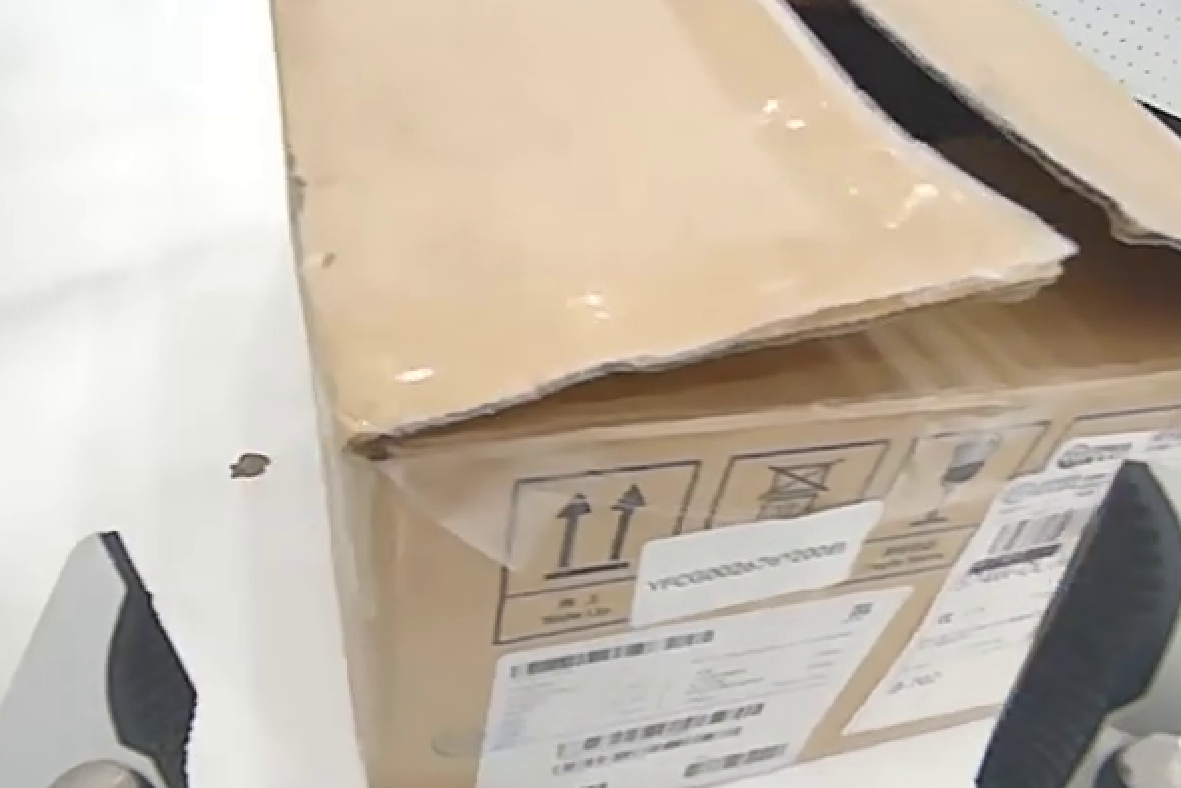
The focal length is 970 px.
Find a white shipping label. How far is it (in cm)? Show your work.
Position in the image: (615, 717)
Endpoints: (482, 745), (862, 661)
Apparent span = sqrt((862 - 482)^2 + (745 - 661)^2) = 389 px
Actual span: about 9.9 cm
Depth = focal length * actual span / apparent span = 970 * 9.9 / 389 = 24.7 cm
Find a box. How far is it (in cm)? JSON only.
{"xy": [633, 525], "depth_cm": 17.7}
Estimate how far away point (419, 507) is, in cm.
15.6
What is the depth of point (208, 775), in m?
0.266
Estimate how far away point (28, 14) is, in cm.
52.0
